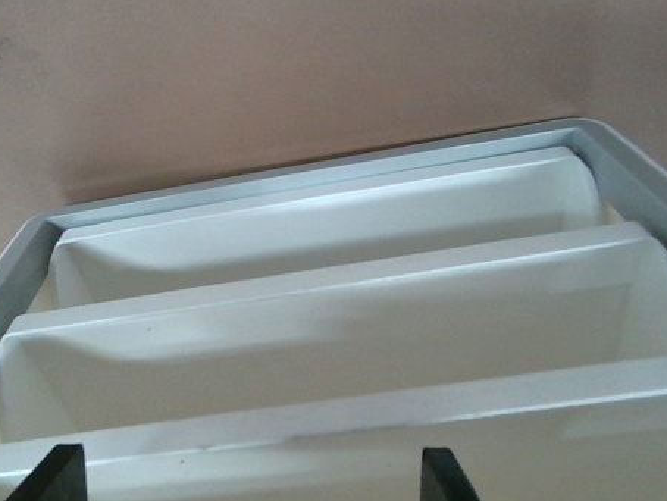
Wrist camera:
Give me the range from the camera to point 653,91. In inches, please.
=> 10.9in
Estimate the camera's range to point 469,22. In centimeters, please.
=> 25.2cm
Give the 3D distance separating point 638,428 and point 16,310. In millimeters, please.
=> 233mm
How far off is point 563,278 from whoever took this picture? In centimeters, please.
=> 22.1cm
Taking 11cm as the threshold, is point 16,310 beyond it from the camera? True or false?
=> True
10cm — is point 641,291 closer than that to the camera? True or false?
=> False
